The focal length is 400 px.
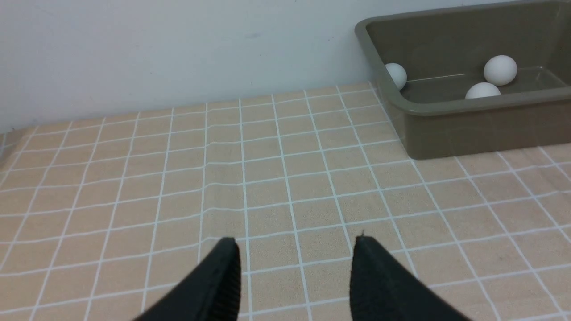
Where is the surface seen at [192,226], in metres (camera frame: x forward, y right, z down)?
(0.410, -0.096, 0.062)

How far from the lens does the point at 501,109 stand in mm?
394

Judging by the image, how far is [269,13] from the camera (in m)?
0.527

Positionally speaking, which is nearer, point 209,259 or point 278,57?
point 209,259

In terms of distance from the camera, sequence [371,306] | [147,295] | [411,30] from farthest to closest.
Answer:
1. [411,30]
2. [147,295]
3. [371,306]

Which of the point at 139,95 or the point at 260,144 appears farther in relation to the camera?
the point at 139,95

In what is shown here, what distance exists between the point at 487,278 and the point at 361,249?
28.6 centimetres

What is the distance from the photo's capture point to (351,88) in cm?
58.6

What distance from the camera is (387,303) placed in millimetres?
84

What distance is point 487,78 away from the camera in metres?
0.547

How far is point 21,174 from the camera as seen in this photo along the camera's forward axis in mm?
492

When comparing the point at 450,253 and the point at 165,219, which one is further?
the point at 165,219

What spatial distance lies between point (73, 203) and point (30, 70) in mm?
218

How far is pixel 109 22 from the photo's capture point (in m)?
0.511

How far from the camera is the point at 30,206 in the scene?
0.450 meters

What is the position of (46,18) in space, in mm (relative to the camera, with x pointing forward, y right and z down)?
(498, -296, -182)

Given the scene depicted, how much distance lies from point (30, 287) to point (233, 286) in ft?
1.161

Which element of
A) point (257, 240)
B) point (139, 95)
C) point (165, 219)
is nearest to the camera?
point (257, 240)

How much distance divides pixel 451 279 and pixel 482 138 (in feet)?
0.555

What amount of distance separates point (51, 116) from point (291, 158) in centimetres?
36.8

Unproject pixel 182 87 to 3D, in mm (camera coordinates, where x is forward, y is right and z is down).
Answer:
(580, -151, -113)

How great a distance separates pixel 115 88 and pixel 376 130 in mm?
365

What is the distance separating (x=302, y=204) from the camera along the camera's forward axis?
1.382ft
